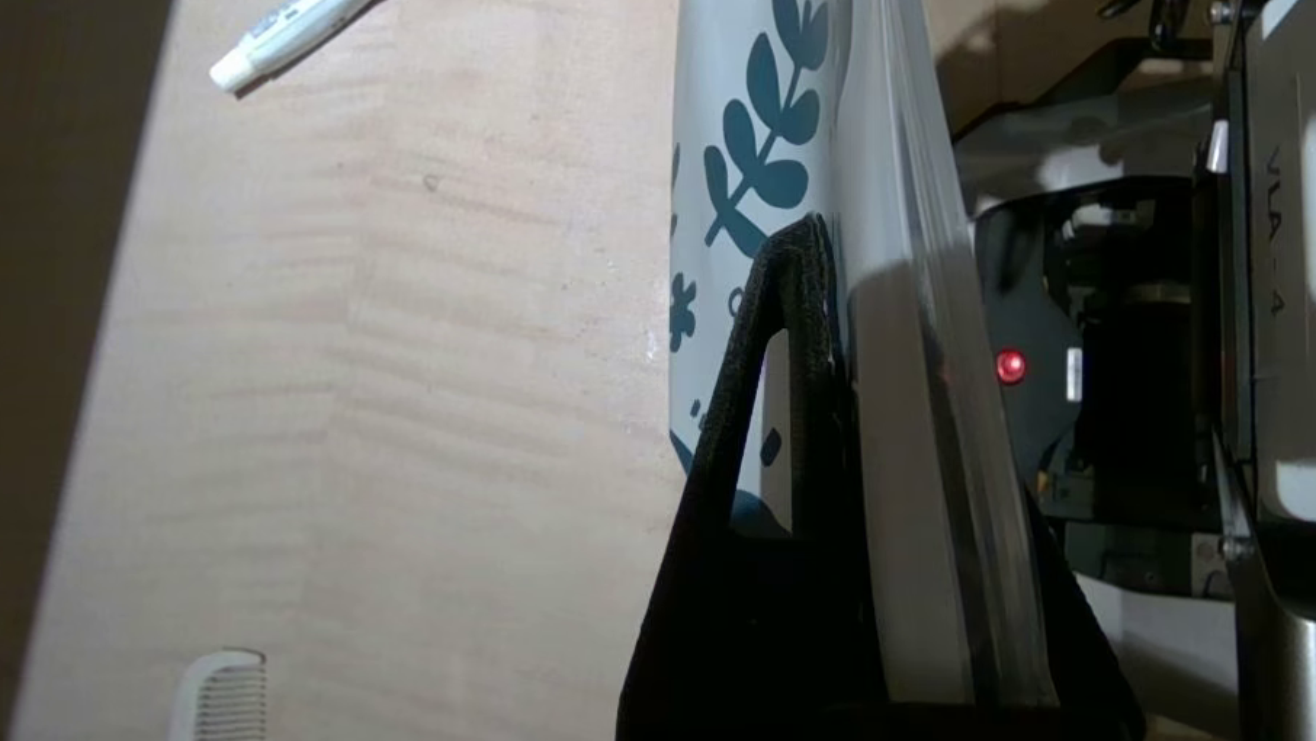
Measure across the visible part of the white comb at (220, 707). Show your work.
Actual size ≈ 2.6 cm
Endpoints: (174, 706), (267, 709)
Apparent size = √((267 − 174)² + (709 − 706)²) = 93 px
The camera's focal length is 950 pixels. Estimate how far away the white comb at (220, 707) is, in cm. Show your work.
Depth = focal length × actual size / apparent size = 950 × 2.6 / 93 = 26.6 cm
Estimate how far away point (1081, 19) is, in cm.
107.1
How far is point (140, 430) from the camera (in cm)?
27.2
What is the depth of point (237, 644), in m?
0.256
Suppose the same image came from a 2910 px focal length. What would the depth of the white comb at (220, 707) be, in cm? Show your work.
Depth = focal length × actual size / apparent size = 2910 × 2.6 / 93 = 81.4 cm
